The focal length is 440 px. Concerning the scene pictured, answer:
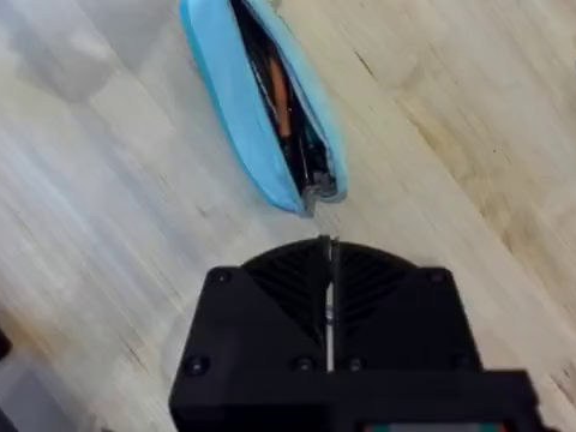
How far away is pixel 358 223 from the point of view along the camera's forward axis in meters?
0.413

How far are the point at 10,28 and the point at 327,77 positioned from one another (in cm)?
28.8

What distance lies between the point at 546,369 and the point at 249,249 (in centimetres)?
31.3

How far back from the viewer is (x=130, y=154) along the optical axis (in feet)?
1.350

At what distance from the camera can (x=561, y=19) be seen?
42.6 cm

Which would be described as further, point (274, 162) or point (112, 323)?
point (112, 323)

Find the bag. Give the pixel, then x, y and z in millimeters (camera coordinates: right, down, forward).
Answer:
[256,97], at (-23, -89, 331)

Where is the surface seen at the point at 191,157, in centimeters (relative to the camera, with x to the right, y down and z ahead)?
(-8.8, -5.4, 41.2)

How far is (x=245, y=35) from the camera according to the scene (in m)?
0.344

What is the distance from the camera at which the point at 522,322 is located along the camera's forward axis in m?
0.413

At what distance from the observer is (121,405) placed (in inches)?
15.90

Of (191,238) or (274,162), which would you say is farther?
(191,238)

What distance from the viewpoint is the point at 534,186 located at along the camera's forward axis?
418 mm

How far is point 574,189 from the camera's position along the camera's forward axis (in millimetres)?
419

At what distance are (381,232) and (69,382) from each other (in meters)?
0.308

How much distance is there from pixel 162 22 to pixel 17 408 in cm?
36.6

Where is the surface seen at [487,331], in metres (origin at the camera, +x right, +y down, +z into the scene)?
(0.193, 0.113, 0.412)
